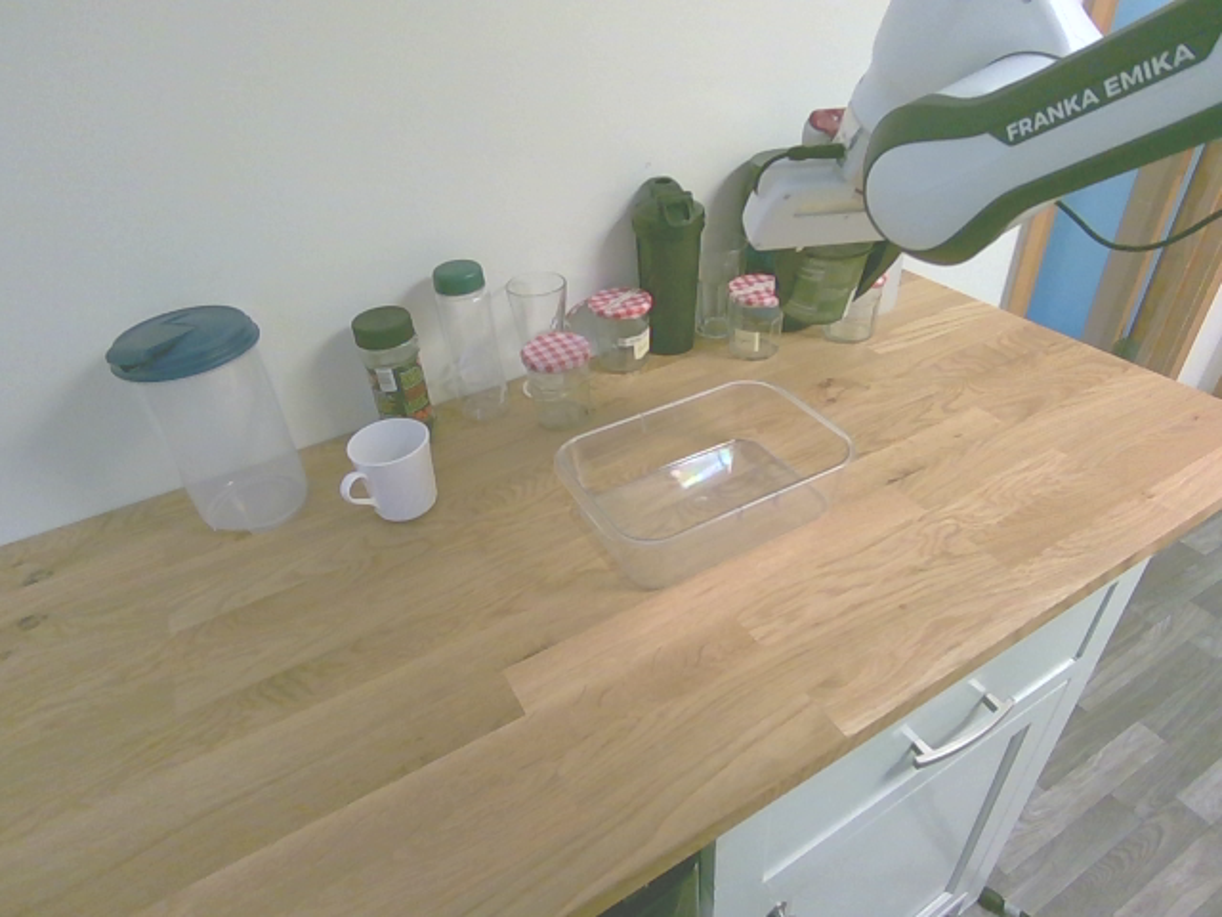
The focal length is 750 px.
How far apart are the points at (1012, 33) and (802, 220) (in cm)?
20.0
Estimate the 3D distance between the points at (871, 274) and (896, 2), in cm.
27.2
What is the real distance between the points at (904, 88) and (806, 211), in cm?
12.7
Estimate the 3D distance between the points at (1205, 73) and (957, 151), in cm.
11.3
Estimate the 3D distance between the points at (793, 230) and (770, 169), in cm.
6.5
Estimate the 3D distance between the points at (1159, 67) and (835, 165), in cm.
28.3
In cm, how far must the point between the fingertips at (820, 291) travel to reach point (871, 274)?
5.2
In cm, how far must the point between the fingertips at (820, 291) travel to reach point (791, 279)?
5.9
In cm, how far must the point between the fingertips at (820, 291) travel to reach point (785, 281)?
6.2
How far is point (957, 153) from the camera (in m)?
0.41
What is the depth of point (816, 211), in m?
0.62
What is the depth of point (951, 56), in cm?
47.8
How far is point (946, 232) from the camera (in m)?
0.44
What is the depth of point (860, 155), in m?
0.57
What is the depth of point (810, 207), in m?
0.62
